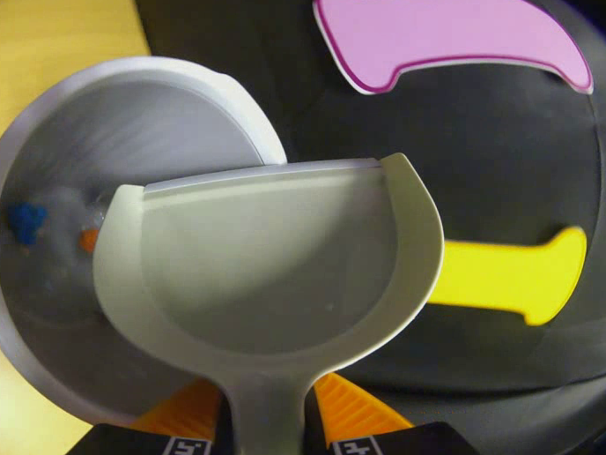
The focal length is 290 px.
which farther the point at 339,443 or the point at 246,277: The point at 246,277
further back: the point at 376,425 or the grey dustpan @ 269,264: The grey dustpan @ 269,264
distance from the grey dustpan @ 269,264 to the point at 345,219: 0.06 metres
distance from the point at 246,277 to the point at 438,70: 0.27 metres
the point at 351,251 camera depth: 0.17 metres
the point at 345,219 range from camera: 0.18 metres
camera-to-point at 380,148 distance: 0.28 metres
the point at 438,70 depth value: 0.21 metres
